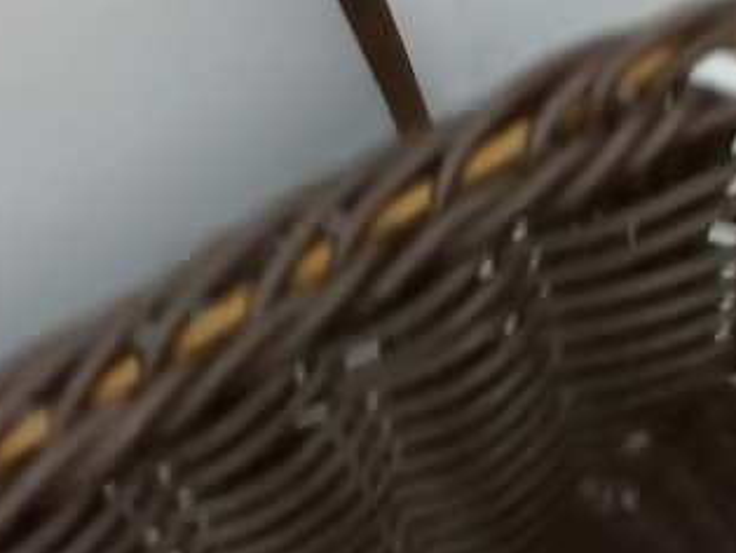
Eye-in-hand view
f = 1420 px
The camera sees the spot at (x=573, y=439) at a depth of 18 centimeters.
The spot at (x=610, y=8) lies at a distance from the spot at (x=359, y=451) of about 11 centimeters.
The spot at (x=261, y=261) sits 15 centimeters from the camera.
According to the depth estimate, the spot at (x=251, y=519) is 17 centimeters from the camera.
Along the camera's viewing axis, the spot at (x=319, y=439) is 16 centimeters out.
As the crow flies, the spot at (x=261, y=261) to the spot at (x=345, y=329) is 1 centimeter.
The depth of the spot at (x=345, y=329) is 15 centimeters.
